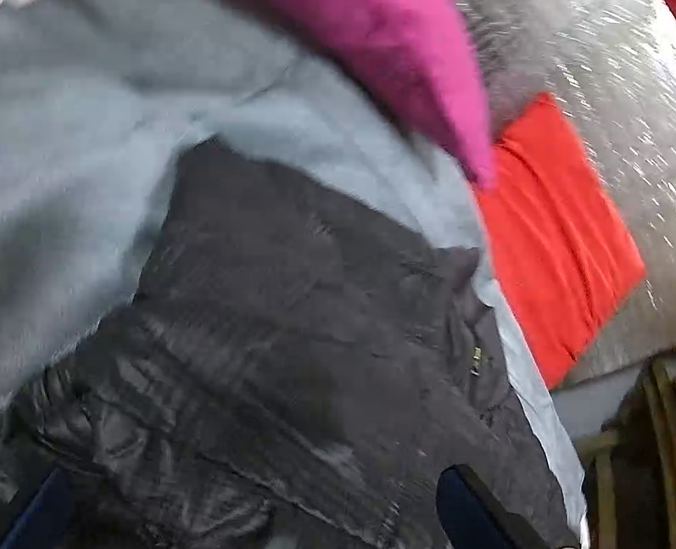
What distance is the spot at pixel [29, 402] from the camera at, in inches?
3.7 inches
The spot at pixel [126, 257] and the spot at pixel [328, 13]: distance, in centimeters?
18.9 centimeters
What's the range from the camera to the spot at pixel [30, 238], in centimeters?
13.3 centimeters
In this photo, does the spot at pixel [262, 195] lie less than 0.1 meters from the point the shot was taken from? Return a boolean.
false
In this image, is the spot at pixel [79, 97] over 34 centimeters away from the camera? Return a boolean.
false
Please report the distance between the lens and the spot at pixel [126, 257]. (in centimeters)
16.3 centimeters
